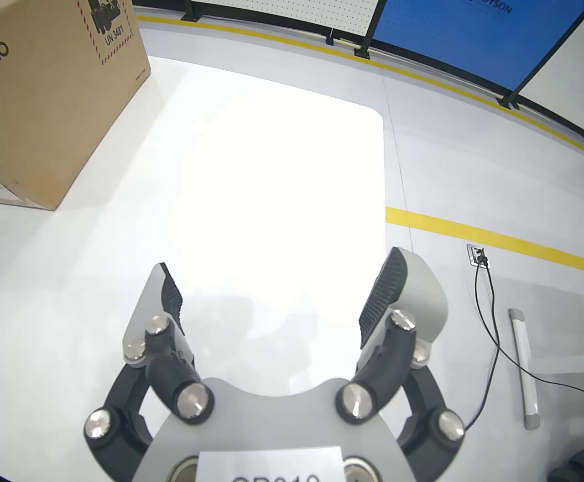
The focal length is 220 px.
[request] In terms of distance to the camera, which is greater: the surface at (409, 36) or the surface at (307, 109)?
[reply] The surface at (409, 36).
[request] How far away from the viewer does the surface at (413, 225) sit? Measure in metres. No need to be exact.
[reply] Roughly 1.07 meters.
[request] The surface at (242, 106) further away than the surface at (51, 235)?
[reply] Yes.
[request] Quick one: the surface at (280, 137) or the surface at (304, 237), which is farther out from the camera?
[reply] The surface at (280, 137).
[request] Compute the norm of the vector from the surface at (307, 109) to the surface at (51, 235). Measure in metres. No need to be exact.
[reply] Roughly 0.40 meters.
